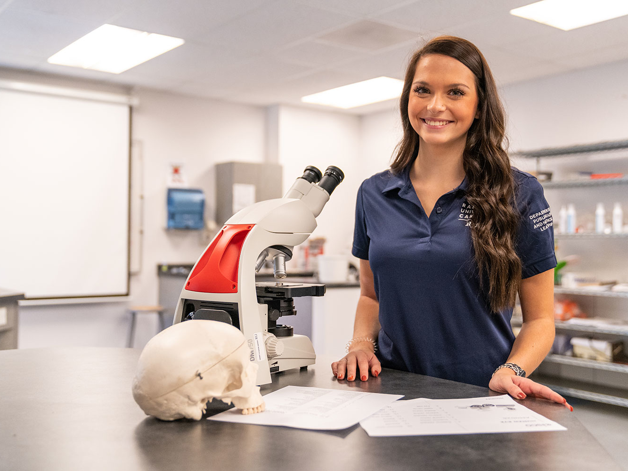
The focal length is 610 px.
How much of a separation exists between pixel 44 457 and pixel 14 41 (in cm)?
394

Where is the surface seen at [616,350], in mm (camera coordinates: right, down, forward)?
(2113, 800, 4221)

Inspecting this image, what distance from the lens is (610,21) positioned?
3.51 m

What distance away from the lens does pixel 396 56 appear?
4.28m

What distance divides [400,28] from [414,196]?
8.40 ft

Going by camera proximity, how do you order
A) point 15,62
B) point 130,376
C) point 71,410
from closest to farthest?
point 71,410
point 130,376
point 15,62

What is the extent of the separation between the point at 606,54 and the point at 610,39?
39 centimetres

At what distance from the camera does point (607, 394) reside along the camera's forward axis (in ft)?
13.7

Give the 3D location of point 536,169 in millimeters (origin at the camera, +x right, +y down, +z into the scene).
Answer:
(1784, -531, 4869)

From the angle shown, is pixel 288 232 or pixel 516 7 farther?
pixel 516 7

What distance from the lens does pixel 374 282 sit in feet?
5.06

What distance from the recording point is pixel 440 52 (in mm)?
1374

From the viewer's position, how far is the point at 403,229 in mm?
1431

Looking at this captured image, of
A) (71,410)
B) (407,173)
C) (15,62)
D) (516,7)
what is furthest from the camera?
(15,62)

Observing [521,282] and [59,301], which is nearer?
[521,282]

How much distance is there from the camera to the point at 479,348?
4.53ft

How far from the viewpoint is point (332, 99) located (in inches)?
227

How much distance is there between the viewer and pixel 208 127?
18.9ft

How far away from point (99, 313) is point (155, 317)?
0.48 m

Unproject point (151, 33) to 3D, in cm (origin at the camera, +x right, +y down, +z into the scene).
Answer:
(-103, -128, 389)

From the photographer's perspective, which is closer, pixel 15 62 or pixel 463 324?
pixel 463 324

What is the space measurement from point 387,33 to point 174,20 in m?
1.29

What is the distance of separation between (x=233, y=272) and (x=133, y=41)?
11.3ft
